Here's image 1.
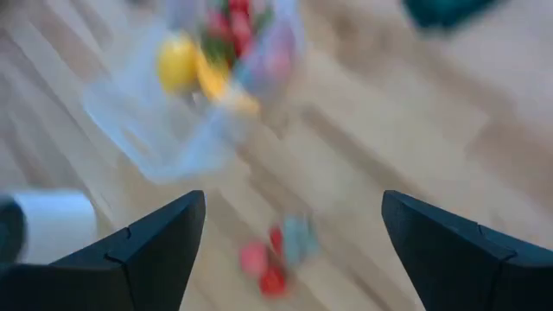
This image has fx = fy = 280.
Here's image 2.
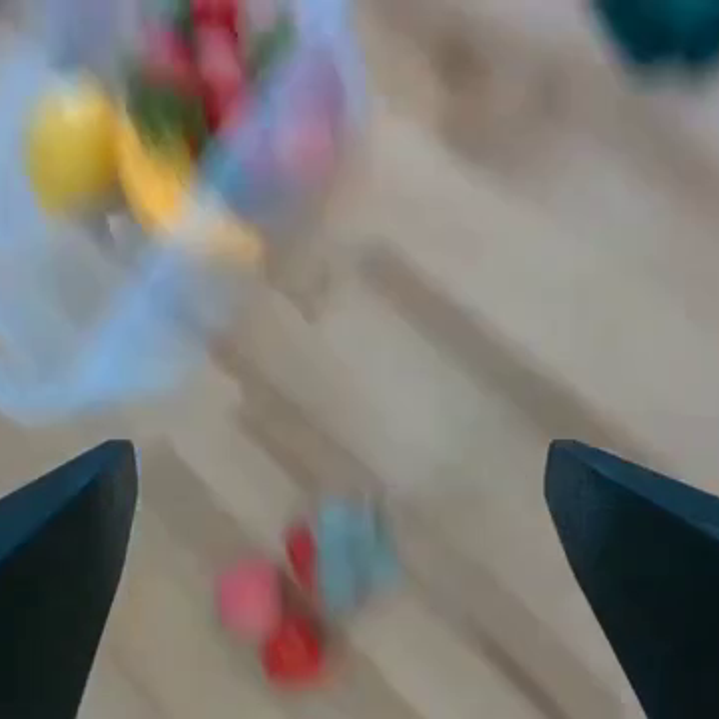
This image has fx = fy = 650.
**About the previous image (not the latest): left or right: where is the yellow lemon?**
left

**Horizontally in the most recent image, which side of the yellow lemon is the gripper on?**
right

